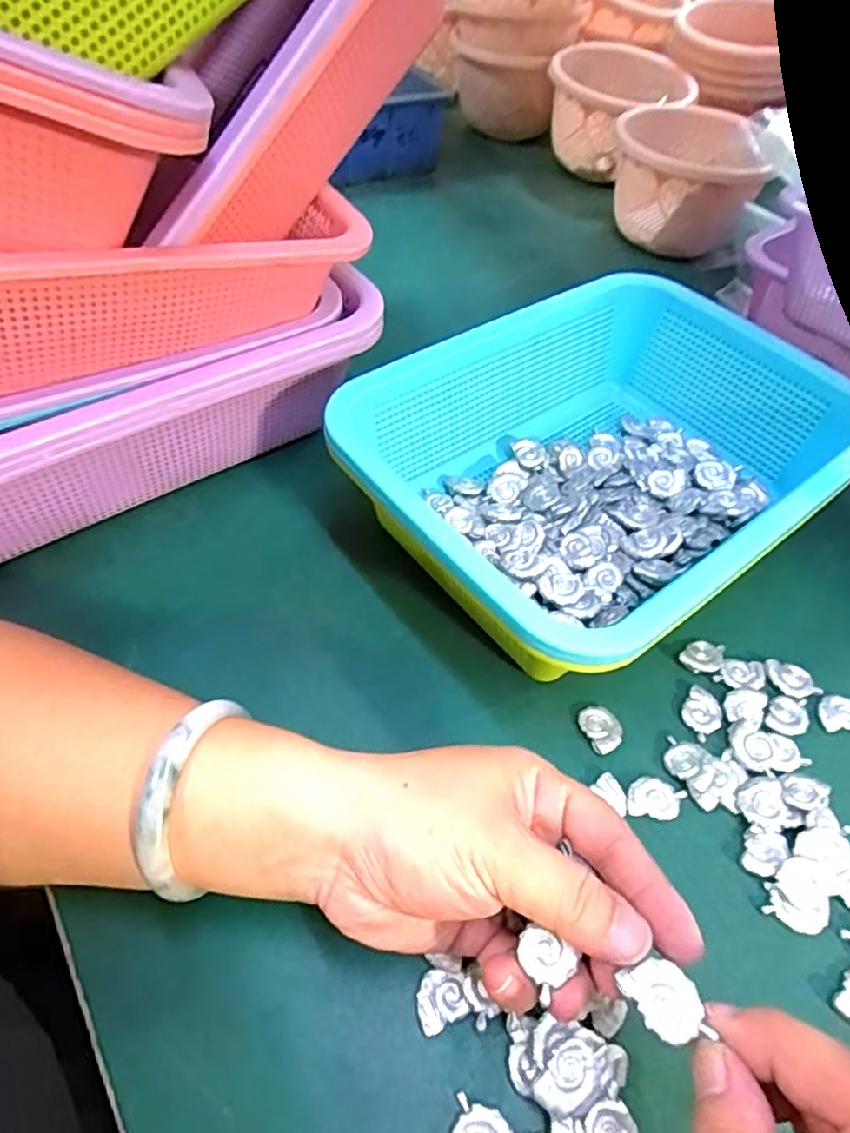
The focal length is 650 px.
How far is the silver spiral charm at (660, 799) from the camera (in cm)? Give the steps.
Edge pixels: (626, 797), (686, 797)
Real size ≈ 2.7 cm
Size in the image = 686 - 626 = 60 px
Depth = focal length * real size / size in the image = 650 * 2.7 / 60 = 29.3 cm
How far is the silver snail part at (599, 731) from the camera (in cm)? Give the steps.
Edge pixels: (587, 706), (616, 750)
Real size ≈ 2.5 cm
Size in the image = sqrt((616 - 587)^2 + (750 - 706)^2) = 53 px
Depth = focal length * real size / size in the image = 650 * 2.5 / 53 = 30.7 cm
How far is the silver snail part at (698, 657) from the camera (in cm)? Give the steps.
Edge pixels: (677, 657), (724, 657)
Real size ≈ 2.4 cm
Size in the image = 724 - 677 = 47 px
Depth = focal length * real size / size in the image = 650 * 2.4 / 47 = 33.2 cm
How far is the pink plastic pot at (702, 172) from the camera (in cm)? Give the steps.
Edge pixels: (614, 176), (773, 176)
Real size ≈ 15.2 cm
Size in the image = 773 - 614 = 159 px
Depth = focal length * real size / size in the image = 650 * 15.2 / 159 = 62.1 cm
